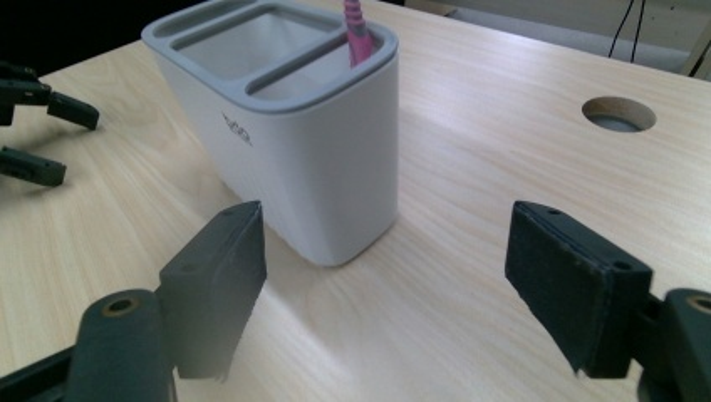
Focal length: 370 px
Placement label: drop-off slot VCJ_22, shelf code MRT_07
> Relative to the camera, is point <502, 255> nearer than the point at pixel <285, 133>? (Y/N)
N
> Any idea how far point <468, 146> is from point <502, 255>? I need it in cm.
10.0
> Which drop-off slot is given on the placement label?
The drop-off slot is VCJ_22.
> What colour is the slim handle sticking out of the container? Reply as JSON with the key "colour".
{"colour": "pink"}
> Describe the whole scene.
A white container with a grey divided rim stands on a light wood-grain tabletop, with a slim handle sticking up out of one compartment. Two dark gripper jaws reach in from the bottom of the view, and more dark mechanical parts are at the left edge. A hole is cut through the table on the right, and some thin cables hang in the background.
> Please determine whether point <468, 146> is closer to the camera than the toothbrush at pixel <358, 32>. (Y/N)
N
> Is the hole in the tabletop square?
No, the hole in the tabletop is round.
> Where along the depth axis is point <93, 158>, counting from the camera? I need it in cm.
32.7
